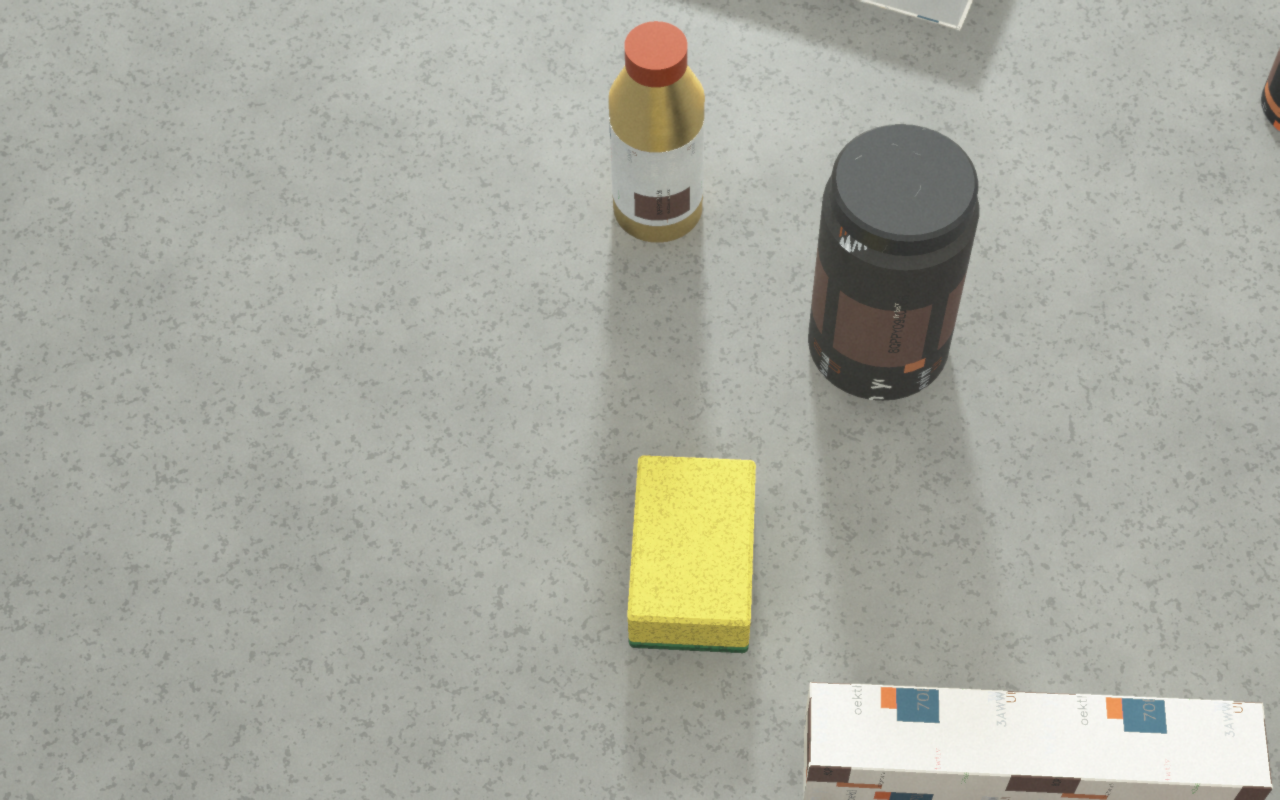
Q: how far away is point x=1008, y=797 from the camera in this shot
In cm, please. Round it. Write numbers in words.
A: eighty-six centimetres
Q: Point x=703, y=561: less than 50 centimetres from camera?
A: no
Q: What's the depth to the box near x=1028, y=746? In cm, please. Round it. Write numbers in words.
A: eighty-four centimetres
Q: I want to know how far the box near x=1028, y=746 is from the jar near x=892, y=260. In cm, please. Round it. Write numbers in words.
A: twenty-two centimetres
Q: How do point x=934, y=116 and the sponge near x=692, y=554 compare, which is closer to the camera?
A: the sponge near x=692, y=554
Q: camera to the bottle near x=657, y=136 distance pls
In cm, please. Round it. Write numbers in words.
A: ninety-six centimetres
